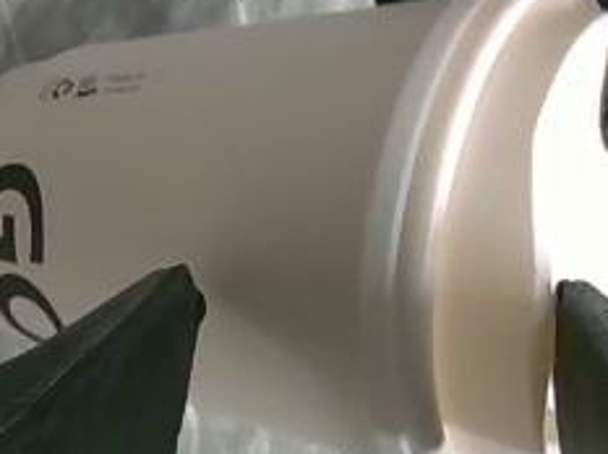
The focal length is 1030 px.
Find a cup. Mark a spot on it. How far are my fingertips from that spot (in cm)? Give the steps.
Where the fingertips would meet: at (368, 297), depth ≈ 14.9 cm
Cup: at (379, 183), depth ≈ 13.6 cm
Ahead = object depth - fingertip depth = 13.6 - 14.9 = -1.3 cm
Right of the fingertips ≈ 0.2 cm
Down from the fingertips ≈ -1.7 cm
Total distance = √(ahead² + right² + down²) = √((-1.3)² + 0.2² + (-1.7)²) = 2.1 cm
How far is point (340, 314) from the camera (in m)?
0.141
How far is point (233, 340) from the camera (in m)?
0.156
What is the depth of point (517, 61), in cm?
14.5
